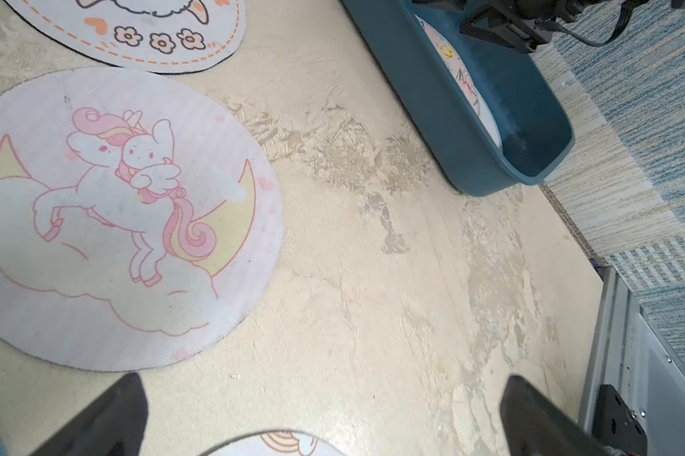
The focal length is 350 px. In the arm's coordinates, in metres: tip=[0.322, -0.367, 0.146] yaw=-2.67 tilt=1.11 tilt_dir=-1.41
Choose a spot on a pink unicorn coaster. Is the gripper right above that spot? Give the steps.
Pink unicorn coaster: at (109, 204)
Spot straight below the gripper: (210, 409)
Offset right in the picture ≈ -0.074 m
Offset up in the picture ≈ 0.093 m
Picture right, in the arm's axes = (cos(yaw), sin(yaw)) = (cos(-2.67), sin(-2.67)) = (-0.891, -0.454)
Picture up, in the arm's axes = (-sin(yaw), cos(yaw)) = (0.454, -0.891)
Move = offset right * picture right + offset up * picture up = -0.074 * (-0.891, -0.454) + 0.093 * (0.454, -0.891) = (0.108, -0.049) m
New position = tip + move = (0.322, -0.367) + (0.108, -0.049) = (0.430, -0.416) m
Distance to move = sqrt(0.108^2 + (-0.049)^2) = 0.119 m
Lined up (within 0.02 m)? 0.119 >= 0.02, so no
